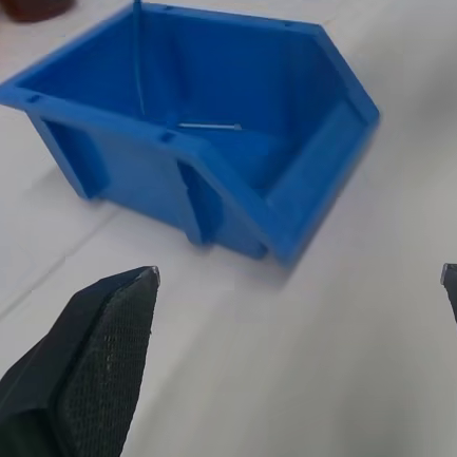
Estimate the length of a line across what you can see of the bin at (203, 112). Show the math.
Physical size ≈ 19.0 cm
Edges: (52, 51), (350, 172)
Apparent size = √((350 − 52)² + (172 − 51)²) = 322 px
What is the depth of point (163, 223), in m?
0.27
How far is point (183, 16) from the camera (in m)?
0.27
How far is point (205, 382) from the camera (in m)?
0.20
